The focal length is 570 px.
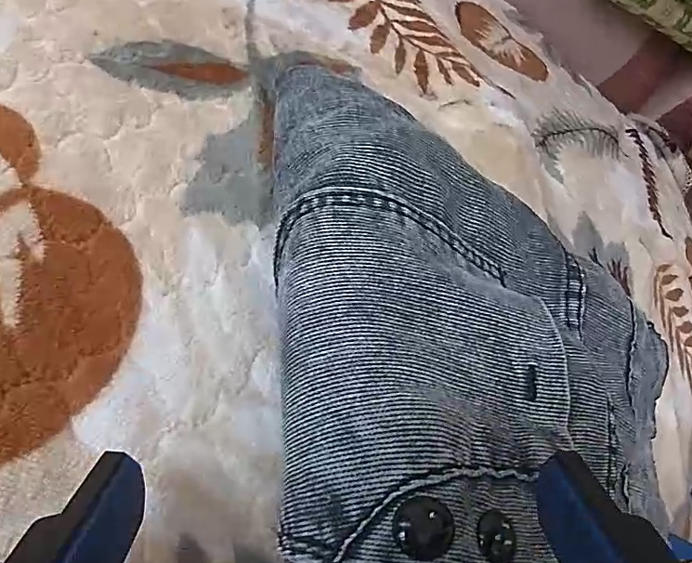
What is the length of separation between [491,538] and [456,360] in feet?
0.16

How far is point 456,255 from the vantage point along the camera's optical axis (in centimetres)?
17.7

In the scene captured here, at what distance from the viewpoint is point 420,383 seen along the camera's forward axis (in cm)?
13.9

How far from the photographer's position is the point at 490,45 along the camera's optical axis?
1.512ft

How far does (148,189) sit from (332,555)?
0.12 m

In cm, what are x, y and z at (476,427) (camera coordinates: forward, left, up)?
(14.0, -3.4, -3.7)

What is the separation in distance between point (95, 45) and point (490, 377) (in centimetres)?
18.0

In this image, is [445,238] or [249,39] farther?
[249,39]

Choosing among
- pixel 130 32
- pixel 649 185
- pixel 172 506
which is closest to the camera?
pixel 172 506

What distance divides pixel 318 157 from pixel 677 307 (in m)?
0.44

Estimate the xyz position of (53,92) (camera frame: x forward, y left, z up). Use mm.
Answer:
(166, 97, 64)

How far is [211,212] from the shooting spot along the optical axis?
18.6cm

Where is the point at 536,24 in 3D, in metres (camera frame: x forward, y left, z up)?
(0.626, -0.234, 0.318)

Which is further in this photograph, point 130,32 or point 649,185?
point 649,185

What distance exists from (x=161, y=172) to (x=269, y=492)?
0.354 ft

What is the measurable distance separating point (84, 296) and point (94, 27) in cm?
11.7

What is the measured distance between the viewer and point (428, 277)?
0.534 feet

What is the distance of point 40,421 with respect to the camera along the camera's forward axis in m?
0.12

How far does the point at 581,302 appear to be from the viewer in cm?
22.5

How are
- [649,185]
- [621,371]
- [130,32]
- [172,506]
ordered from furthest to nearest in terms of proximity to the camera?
[649,185], [621,371], [130,32], [172,506]

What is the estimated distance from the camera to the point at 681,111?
726 mm

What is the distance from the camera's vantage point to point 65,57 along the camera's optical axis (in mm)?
175

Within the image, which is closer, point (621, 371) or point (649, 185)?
point (621, 371)
